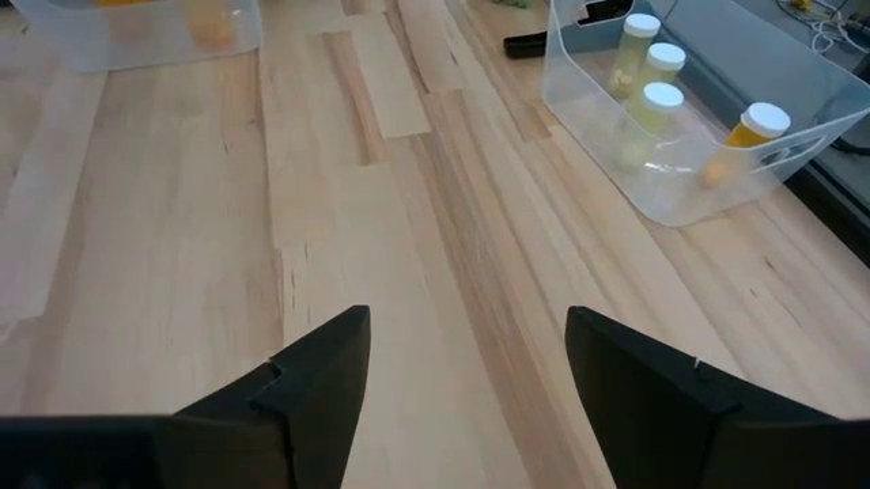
After a horizontal flip of this photo, the white cap seen at 766,117 would be on which side of the gripper: left or right? left
With y measured downward from the top of the image, whose center has the higher y number, the white cap seen at 766,117 or the bottle seen at 642,25? the white cap
